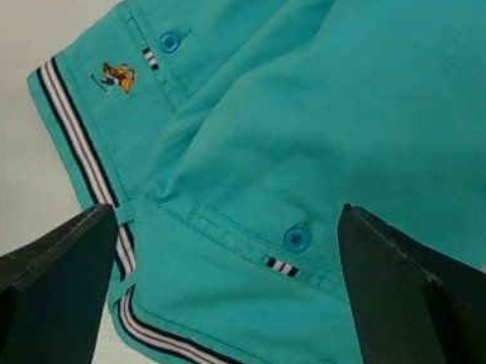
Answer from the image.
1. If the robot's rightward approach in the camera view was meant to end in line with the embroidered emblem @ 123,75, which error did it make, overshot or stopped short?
overshot
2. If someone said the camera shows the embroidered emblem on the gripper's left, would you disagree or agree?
agree
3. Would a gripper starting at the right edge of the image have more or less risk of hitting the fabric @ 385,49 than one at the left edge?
more
